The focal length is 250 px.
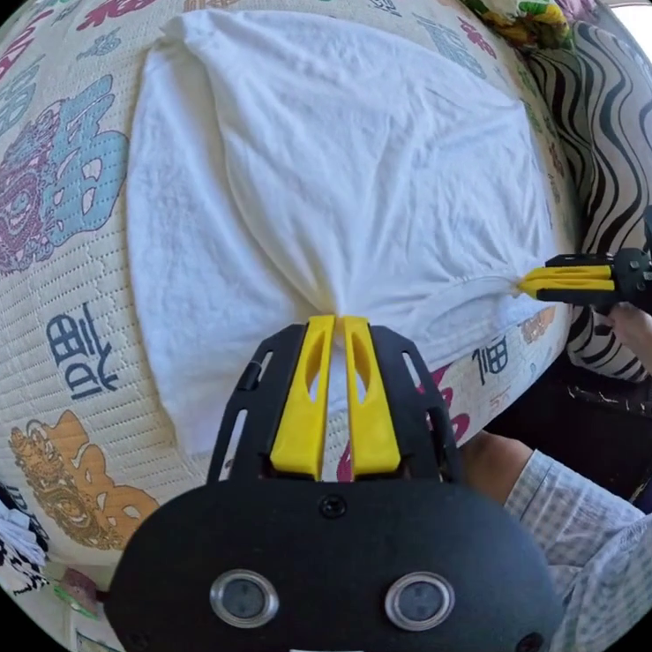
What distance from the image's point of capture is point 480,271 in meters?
0.279

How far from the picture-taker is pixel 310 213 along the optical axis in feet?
0.632

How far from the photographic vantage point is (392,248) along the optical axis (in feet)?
0.746

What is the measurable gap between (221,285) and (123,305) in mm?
85

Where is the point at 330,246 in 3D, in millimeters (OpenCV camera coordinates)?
(3, -67, 203)

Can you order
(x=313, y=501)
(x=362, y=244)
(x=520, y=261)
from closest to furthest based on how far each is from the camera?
(x=313, y=501) < (x=362, y=244) < (x=520, y=261)

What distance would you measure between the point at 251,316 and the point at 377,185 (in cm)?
16.8

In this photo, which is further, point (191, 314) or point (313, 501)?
point (191, 314)

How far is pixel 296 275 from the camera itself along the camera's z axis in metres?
0.200

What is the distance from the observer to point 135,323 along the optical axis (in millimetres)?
165

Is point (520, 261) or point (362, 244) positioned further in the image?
point (520, 261)

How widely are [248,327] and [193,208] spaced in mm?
105

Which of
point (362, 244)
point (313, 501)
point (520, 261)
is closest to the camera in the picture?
point (313, 501)

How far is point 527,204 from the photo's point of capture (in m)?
0.315

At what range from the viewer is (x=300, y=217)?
0.191 m

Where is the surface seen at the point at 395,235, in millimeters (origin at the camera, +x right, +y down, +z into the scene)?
(68, -89, 226)

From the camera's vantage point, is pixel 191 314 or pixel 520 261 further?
pixel 520 261

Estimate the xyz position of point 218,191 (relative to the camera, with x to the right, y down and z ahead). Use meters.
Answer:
(-0.087, -0.106, 0.169)

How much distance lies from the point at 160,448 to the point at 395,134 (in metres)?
0.392

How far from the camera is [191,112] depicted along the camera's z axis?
0.486 feet

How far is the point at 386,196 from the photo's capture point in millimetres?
216

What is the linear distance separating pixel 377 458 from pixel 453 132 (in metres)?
0.373

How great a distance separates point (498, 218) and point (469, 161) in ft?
0.307
